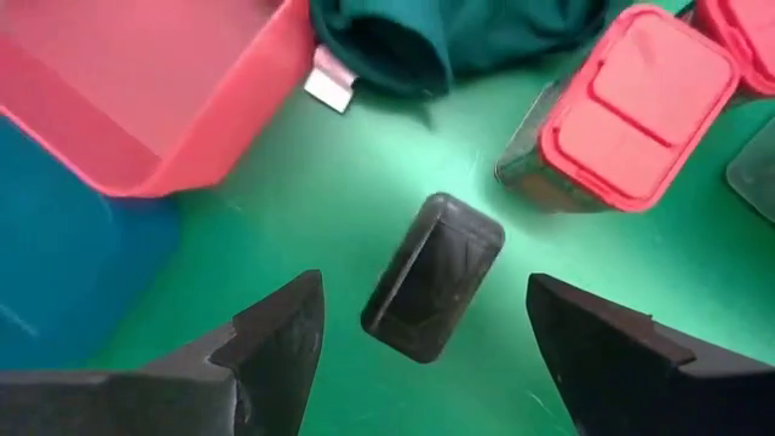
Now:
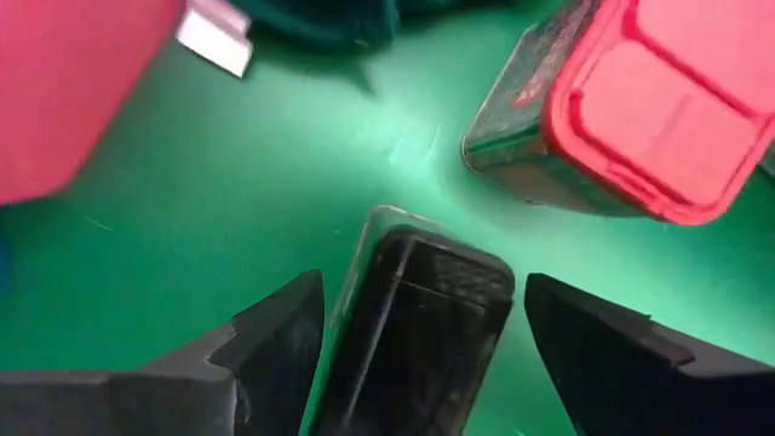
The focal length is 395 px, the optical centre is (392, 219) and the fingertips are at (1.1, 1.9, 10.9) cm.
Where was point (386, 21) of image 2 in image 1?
[446, 78]
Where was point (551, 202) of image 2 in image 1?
[555, 206]
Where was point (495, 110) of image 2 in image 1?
[518, 141]
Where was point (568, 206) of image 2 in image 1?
[566, 208]
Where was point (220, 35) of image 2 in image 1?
[334, 86]
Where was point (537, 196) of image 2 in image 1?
[546, 202]
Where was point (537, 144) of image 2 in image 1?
[536, 160]
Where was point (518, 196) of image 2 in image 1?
[536, 204]
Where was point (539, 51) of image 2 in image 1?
[551, 101]
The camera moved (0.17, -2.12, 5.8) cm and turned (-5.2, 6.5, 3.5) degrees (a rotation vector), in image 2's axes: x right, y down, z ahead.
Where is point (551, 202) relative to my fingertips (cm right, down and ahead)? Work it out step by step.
In image 1: (555, 206)
Lens distortion: small
Corrected for the turn = (555, 206) rotated by (5.2, -6.5, -3.5) degrees = (504, 163)
Disparity in x = 504 - 551 = -47 px
Pixels from centre = 504 - 392 = 112 px
Depth = (focal length · move right - pixels from centre · move ahead) / disparity = (395 · 0.17 - 112 · 5.8) / (-47) = (67.15 - 649.6) / (-47) = -582.45 / (-47) = 12.4 cm
Right of the camera = (x - centre x) · depth / focal length = (551 - 392) · 12.4 / 395 = 5.0 cm
Down from the camera = (y - centre y) · depth / focal length = (202 - 219) · 12.4 / 395 = -0.5 cm
Offset = (right, down, depth) - fingertips = (5.0, -0.5, 12.4) - (1.1, 1.9, 10.9) = (3.9, -2.4, 1.5) cm
If I closed now, would that point be between the fingertips? no
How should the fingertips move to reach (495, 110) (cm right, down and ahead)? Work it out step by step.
In image 1: (518, 141)
Lens distortion: small
Corrected for the turn = (518, 141) rotated by (5.2, -6.5, -3.5) degrees = (466, 100)
Disparity in x = 466 - 495 = -29 px
Pixels from centre = 466 - 392 = 74 px
Depth = (focal length · move right - pixels from centre · move ahead) / disparity = (395 · 0.17 - 74 · 5.8) / (-29) = (67.15 - 429.2) / (-29) = -362.05 / (-29) = 12.5 cm
Right of the camera = (x - centre x) · depth / focal length = (495 - 392) · 12.5 / 395 = 3.3 cm
Down from the camera = (y - centre y) · depth / focal length = (110 - 219) · 12.5 / 395 = -3.4 cm
Offset = (right, down, depth) - fingertips = (3.3, -3.4, 12.5) - (1.1, 1.9, 10.9) = (2.2, -5.3, 1.6) cm
If I closed now, would that point be between the fingertips? no
